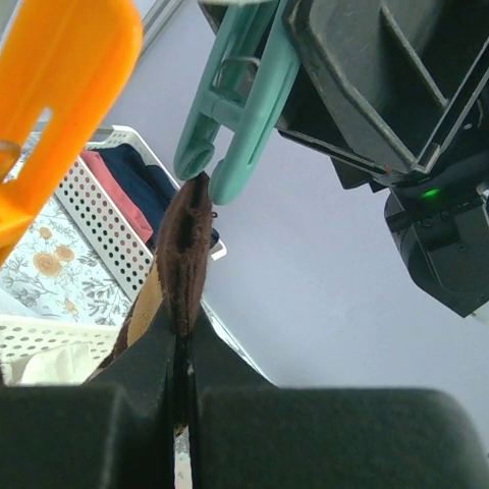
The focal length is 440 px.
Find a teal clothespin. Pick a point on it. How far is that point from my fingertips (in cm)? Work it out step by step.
Where the fingertips would meet: at (184, 304), depth ≈ 14.9 cm
Teal clothespin: at (247, 116), depth ≈ 11.0 cm
Forward = object depth − fingertip depth = 11.0 − 14.9 = -3.9 cm
Right of the fingertips ≈ 1.6 cm
Down from the fingertips ≈ -5.2 cm
Total distance = √(forward² + right² + down²) = √((-3.9)² + 1.6² + (-5.2)²) = 6.7 cm
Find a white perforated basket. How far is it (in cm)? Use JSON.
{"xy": [120, 249], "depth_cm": 63.6}
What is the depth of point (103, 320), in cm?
59.3
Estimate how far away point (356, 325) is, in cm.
76.8
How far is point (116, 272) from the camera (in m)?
0.651
